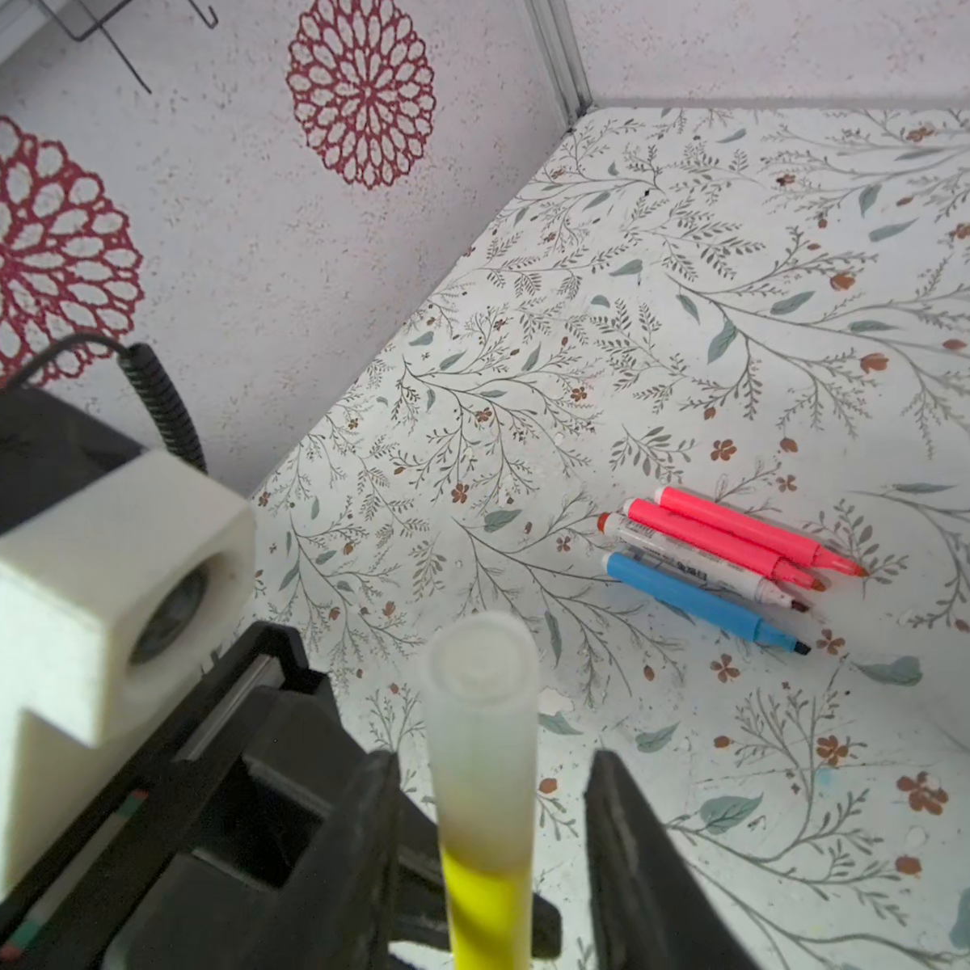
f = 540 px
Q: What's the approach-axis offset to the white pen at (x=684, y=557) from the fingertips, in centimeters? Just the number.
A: 20.9
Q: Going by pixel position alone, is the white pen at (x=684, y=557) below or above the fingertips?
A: above
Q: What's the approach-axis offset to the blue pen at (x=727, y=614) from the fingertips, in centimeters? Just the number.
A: 17.5
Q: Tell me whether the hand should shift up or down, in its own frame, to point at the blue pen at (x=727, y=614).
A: down
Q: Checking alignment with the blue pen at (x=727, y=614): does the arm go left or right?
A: right
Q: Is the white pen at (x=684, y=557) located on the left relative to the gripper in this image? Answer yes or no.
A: no
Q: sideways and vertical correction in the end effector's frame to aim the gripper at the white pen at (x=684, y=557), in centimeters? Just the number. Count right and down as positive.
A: (12.0, 10.4)
